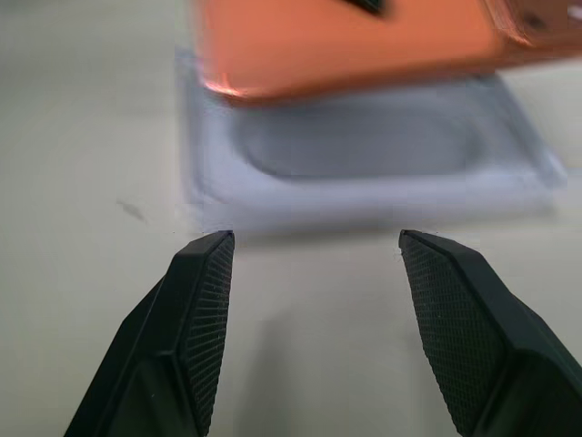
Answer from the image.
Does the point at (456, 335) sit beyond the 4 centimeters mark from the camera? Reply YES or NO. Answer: YES.
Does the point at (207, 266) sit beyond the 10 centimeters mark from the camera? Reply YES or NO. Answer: NO.
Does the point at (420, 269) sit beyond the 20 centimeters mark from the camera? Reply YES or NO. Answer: NO.
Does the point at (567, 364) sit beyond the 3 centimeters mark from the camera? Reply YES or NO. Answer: YES.
